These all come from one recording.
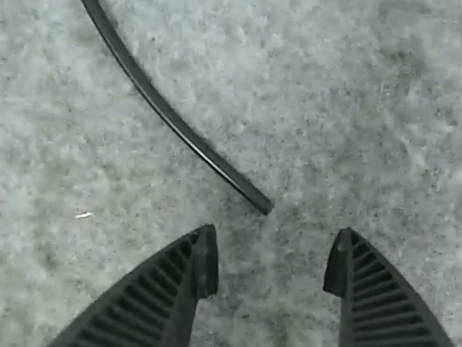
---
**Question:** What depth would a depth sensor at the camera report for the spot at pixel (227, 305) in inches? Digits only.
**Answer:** 6.2

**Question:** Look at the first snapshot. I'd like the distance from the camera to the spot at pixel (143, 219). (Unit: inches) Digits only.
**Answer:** 6.2

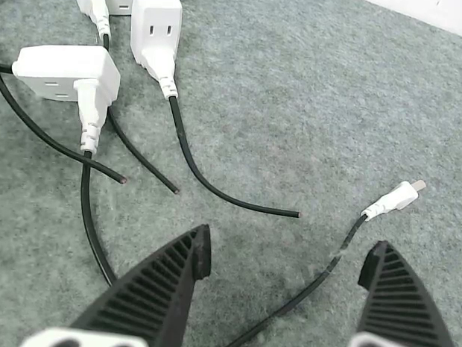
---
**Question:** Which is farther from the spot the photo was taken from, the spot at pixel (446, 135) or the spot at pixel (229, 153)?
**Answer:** spot at pixel (446, 135)

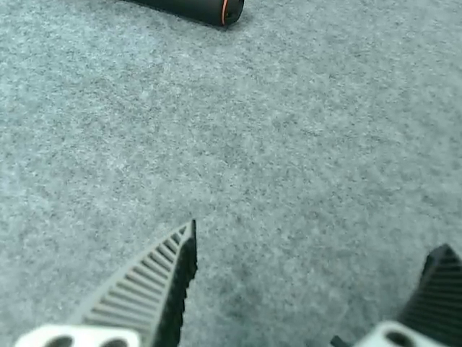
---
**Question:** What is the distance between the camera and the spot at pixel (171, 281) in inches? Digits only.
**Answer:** 3.6

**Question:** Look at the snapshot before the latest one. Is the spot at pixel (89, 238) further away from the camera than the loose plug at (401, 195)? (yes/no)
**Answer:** No.

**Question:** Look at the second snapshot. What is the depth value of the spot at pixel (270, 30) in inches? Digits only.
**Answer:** 11.6

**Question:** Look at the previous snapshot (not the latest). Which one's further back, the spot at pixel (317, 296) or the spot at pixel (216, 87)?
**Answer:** spot at pixel (216, 87)

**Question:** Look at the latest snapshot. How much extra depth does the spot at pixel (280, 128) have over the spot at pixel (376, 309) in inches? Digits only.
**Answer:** 2.2

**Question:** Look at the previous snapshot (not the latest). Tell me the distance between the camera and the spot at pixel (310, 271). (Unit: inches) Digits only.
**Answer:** 7.6

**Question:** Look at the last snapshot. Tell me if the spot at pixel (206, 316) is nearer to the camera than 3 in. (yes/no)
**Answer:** No.

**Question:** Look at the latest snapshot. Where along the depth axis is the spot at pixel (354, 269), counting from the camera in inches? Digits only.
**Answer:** 6.9

